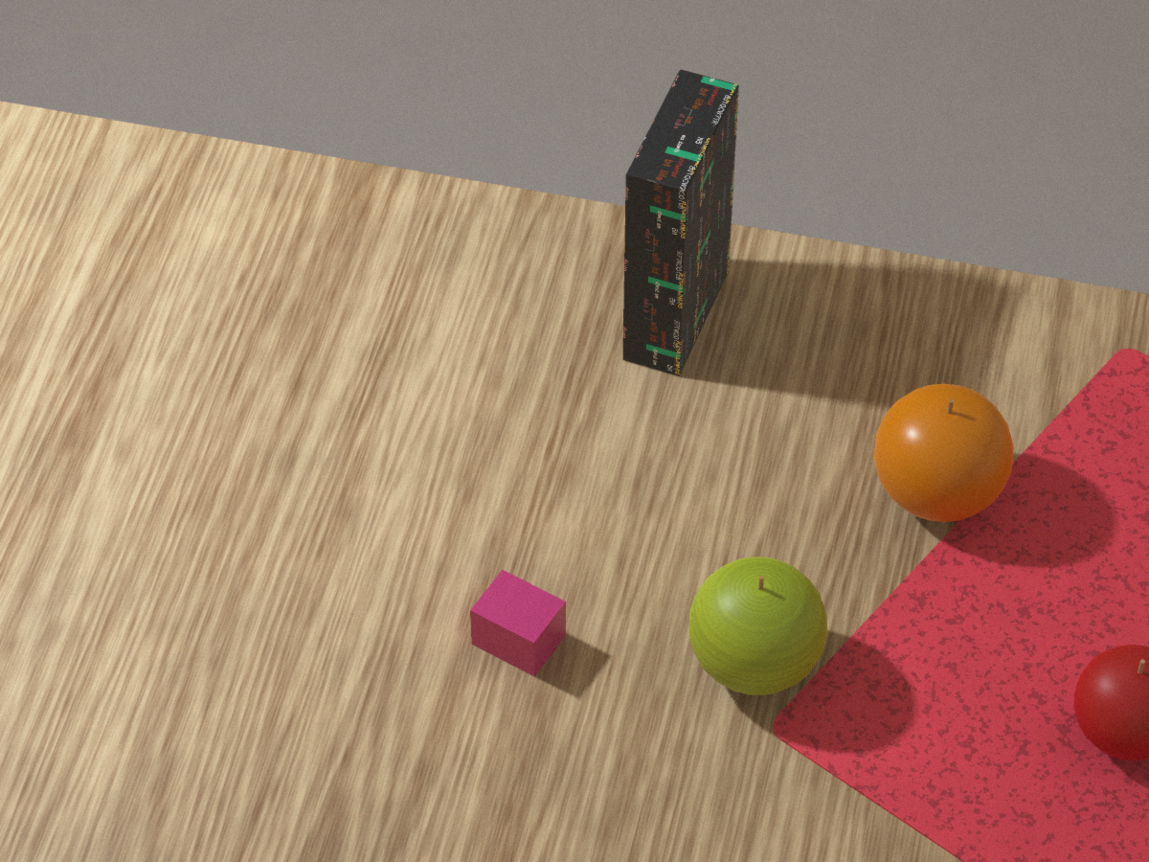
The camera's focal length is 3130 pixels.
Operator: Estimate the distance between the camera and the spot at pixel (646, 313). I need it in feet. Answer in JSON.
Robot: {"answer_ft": 6.1}
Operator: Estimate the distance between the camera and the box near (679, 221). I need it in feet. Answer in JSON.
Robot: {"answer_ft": 5.9}
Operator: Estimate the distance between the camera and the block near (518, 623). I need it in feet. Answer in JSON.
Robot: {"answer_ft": 5.7}
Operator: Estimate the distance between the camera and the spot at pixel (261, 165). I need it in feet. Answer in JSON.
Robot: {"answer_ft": 6.6}
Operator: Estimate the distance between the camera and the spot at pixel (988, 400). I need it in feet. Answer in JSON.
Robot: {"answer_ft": 5.9}
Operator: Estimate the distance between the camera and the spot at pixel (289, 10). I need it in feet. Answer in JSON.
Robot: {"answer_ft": 11.1}
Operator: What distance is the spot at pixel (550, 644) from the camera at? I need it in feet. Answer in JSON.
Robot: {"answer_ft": 5.8}
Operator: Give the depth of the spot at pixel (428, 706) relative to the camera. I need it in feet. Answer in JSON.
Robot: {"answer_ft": 5.7}
